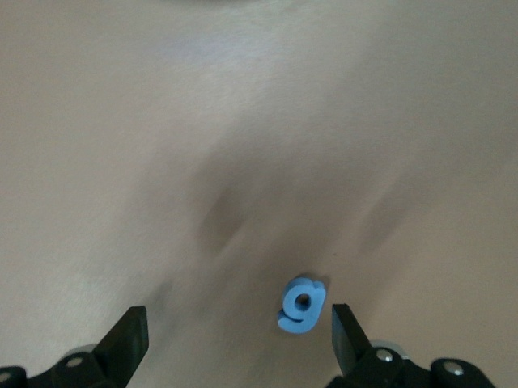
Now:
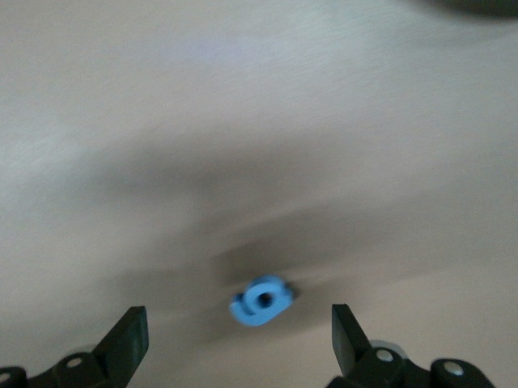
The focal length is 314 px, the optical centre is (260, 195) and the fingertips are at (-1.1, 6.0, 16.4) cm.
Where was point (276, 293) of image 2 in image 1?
[310, 293]
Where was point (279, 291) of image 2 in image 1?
[313, 290]
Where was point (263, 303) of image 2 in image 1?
[302, 306]
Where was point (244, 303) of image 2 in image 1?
[285, 308]
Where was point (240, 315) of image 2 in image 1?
[285, 322]
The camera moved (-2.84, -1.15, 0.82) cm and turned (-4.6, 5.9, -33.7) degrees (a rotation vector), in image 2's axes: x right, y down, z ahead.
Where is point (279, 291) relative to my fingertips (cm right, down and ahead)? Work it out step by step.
Same point in image 1: (313, 290)
Lens distortion: small
Without the rotation = (313, 290) rotated by (4.6, -5.9, 33.7) degrees = (228, 268)
Shift in x = 228 - 279 = -51 px
Pixels from centre = 228 - 260 = -32 px
Depth = (focal length × move right - pixels from centre × move ahead) / shift = (314 × (-2.84) - (-32) × 0.82) / (-51) = (-891.76 - (-26.24)) / (-51) = -865.52 / (-51) = 17.0 cm
Right of the camera = (x - centre x) × depth / focal length = (279 - 260) × 17.0 / 314 = 1.0 cm
Down from the camera = (y - centre y) × depth / focal length = (291 - 195) × 17.0 / 314 = 5.2 cm
Offset = (right, down, depth) - fingertips = (1.0, 5.2, 17.0) - (-1.1, 6.0, 16.4) = (2.1, -0.8, 0.6) cm
Between the fingers? maybe
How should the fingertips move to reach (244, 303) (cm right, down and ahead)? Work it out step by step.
Same point in image 1: (285, 308)
Lens distortion: small
Without the rotation = (285, 308) rotated by (4.6, -5.9, 33.7) degrees = (196, 268)
Shift in x = 196 - 244 = -48 px
Pixels from centre = 196 - 260 = -64 px
Depth = (focal length × move right - pixels from centre × move ahead) / shift = (314 × (-2.84) - (-64) × 0.82) / (-48) = (-891.76 - (-52.48)) / (-48) = -839.28 / (-48) = 17.5 cm
Right of the camera = (x - centre x) × depth / focal length = (244 - 260) × 17.5 / 314 = -0.9 cm
Down from the camera = (y - centre y) × depth / focal length = (303 - 195) × 17.5 / 314 = 6.0 cm
Offset = (right, down, depth) - fingertips = (-0.9, 6.0, 17.5) - (-1.1, 6.0, 16.4) = (0.2, 0.0, 1.1) cm
Between the fingers? maybe
